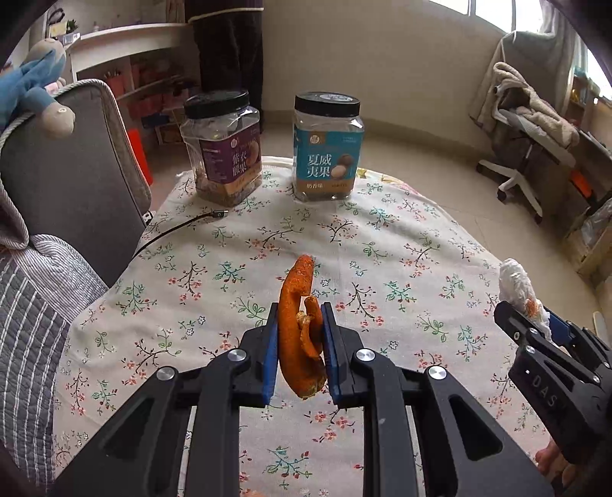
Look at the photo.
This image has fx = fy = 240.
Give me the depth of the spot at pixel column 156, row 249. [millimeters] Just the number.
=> 279
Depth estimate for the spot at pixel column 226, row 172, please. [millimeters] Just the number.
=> 298
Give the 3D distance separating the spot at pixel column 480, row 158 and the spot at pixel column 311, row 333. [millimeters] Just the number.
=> 1841
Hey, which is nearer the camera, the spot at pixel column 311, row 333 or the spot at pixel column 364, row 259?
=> spot at pixel column 311, row 333
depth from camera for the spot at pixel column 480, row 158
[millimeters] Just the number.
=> 1219
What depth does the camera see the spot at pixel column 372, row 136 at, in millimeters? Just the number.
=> 1286
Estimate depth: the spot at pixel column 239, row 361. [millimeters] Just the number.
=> 73
